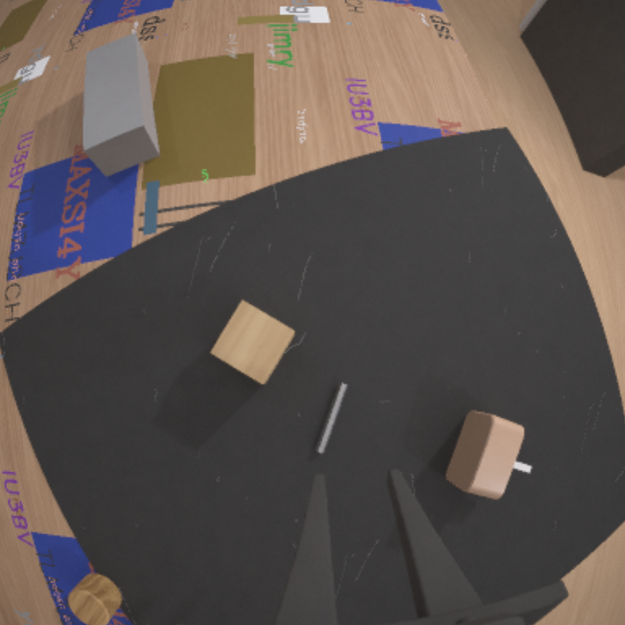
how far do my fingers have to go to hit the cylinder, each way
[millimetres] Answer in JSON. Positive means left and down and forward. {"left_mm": 151, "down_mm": 108, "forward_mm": -18}
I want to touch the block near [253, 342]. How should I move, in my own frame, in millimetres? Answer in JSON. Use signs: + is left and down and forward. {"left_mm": 42, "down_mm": -24, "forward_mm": 63}
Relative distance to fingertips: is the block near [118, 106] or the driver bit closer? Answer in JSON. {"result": "driver bit"}
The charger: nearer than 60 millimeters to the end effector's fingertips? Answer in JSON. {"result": false}
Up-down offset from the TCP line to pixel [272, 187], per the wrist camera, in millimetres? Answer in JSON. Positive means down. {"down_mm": -91}
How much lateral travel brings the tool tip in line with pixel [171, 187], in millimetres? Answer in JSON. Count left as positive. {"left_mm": 99}
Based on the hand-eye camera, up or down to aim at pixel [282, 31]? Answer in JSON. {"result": "up"}
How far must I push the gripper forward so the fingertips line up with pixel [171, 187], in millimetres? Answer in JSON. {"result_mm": 141}
